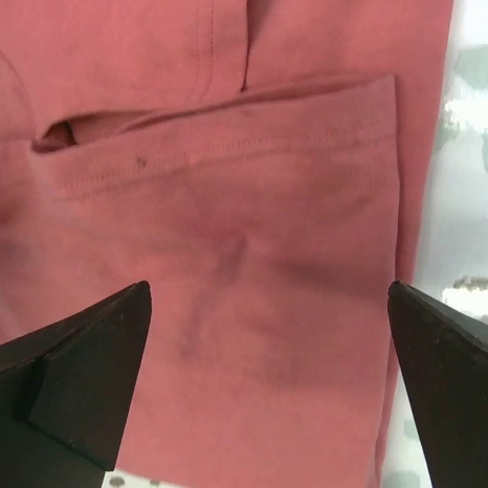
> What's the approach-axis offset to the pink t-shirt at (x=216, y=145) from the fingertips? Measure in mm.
around 69 millimetres
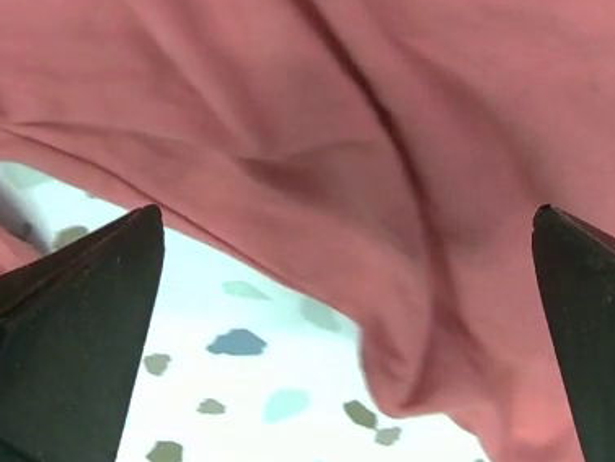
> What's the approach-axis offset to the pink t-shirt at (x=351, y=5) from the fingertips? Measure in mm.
around 47 millimetres
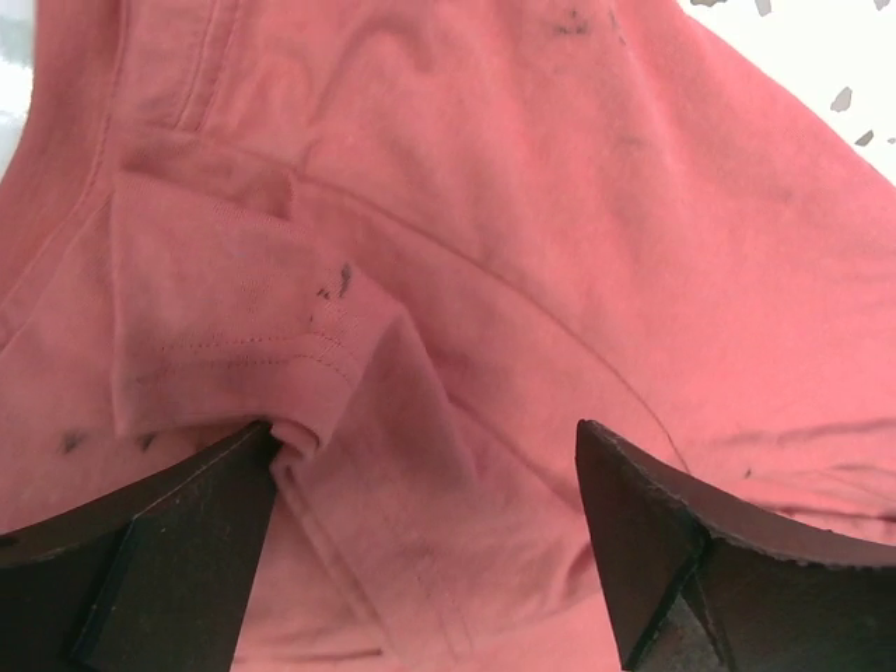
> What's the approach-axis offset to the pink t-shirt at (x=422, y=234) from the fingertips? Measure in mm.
around 51 millimetres
